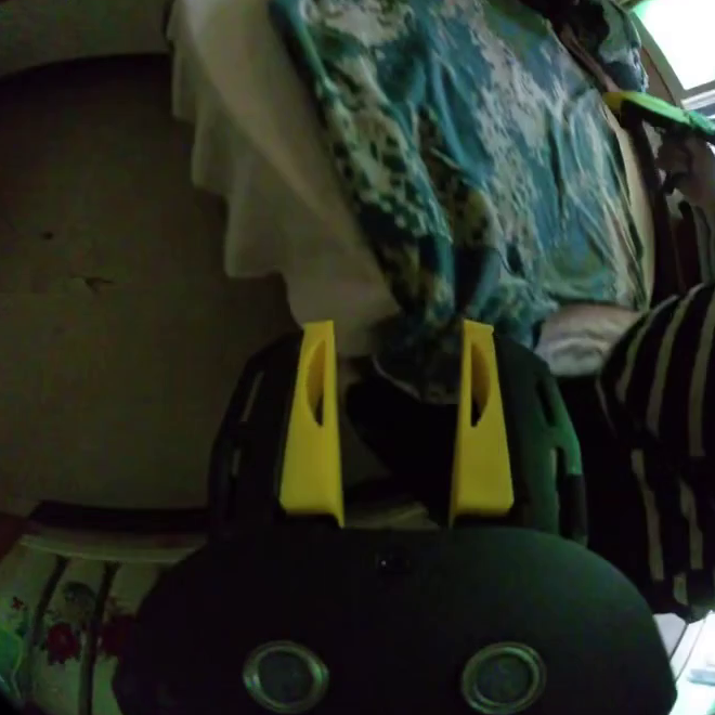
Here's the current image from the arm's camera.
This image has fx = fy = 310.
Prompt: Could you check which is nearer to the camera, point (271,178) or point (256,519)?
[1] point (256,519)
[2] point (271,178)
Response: 1

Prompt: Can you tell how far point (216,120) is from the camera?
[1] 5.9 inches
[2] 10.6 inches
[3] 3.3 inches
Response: 1

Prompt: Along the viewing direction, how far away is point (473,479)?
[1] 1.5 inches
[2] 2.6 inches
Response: 2

